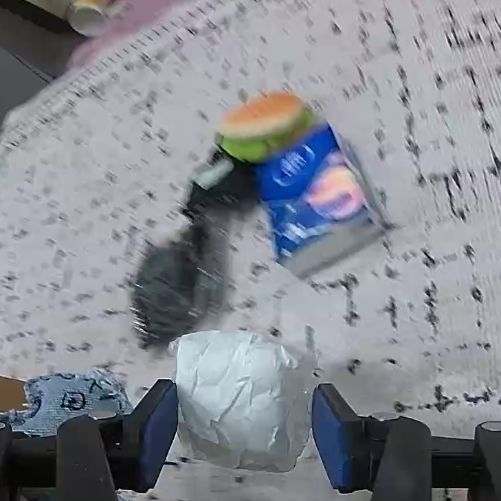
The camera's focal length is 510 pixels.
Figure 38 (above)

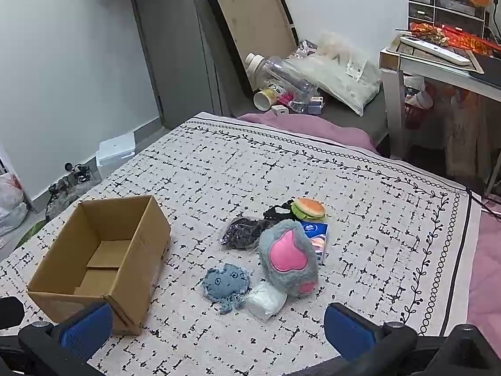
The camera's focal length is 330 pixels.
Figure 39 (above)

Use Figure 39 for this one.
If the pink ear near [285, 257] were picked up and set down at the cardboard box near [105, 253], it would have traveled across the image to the left.
